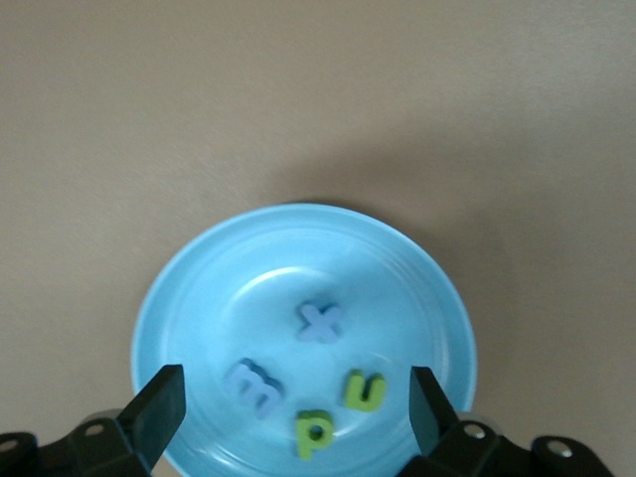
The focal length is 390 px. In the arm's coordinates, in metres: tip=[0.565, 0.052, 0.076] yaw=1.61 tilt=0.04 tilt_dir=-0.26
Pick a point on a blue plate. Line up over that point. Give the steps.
Blue plate: at (294, 295)
Spot straight below the gripper: (305, 328)
Error right in the image ≈ -0.006 m
Error up in the image ≈ 0.020 m
Image right, in the arm's axes = (cos(yaw), sin(yaw)) = (cos(1.61), sin(1.61)) = (-0.039, 0.999)
Image up, in the arm's axes = (-sin(yaw), cos(yaw)) = (-0.999, -0.039)
Move = error right × image right + error up × image up = -0.006 × (-0.039, 0.999) + 0.020 × (-0.999, -0.039) = (-0.020, -0.007) m
New position = tip + move = (0.565, 0.052) + (-0.020, -0.007) = (0.545, 0.045) m
Length of the move = √((-0.020)² + (-0.007)²) = 0.021 m
Lined up before the move (within 0.02 m)? 0.021 ≥ 0.02, so no
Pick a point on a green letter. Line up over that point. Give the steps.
Green letter: at (314, 426)
Spot straight below the gripper: (305, 328)
Error right in the image ≈ 0.003 m
Error up in the image ≈ -0.069 m
Image right, in the arm's axes = (cos(yaw), sin(yaw)) = (cos(1.61), sin(1.61)) = (-0.039, 0.999)
Image up, in the arm's axes = (-sin(yaw), cos(yaw)) = (-0.999, -0.039)
Move = error right × image right + error up × image up = 0.003 × (-0.039, 0.999) + (-0.069) × (-0.999, -0.039) = (0.069, 0.006) m
New position = tip + move = (0.565, 0.052) + (0.069, 0.006) = (0.634, 0.058) m
Length of the move = √(0.069² + 0.006²) = 0.069 m
Lined up before the move (within 0.02 m)? 0.069 ≥ 0.02, so no
